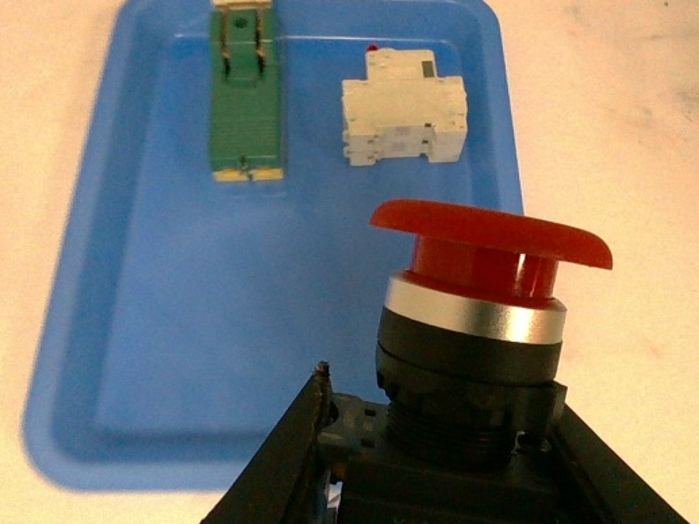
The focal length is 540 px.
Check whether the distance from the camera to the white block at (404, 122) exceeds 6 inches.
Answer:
Yes.
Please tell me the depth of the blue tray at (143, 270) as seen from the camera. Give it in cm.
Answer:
32.9 centimetres.
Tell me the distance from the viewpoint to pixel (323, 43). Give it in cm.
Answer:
39.3 centimetres.
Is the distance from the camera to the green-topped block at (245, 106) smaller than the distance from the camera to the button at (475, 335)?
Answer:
No.
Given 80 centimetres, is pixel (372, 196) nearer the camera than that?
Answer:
Yes.
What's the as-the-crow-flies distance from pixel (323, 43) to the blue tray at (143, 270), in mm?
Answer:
205 millimetres.
